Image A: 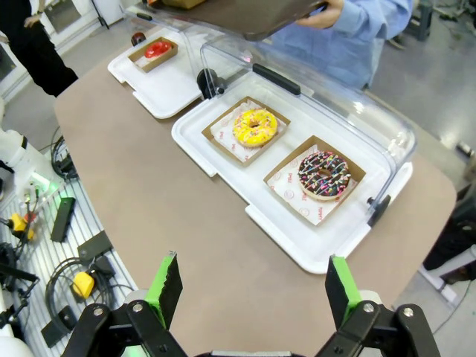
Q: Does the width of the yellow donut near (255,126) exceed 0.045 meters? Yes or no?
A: Yes
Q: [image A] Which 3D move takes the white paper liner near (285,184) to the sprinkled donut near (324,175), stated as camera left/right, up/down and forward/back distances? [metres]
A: right: 0.064, up: 0.016, back: 0.042
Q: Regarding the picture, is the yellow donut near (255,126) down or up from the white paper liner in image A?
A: up
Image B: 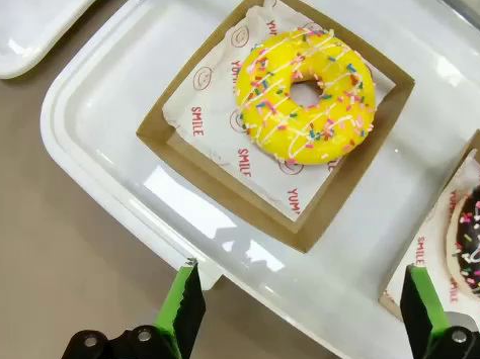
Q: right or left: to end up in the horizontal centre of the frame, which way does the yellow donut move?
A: left
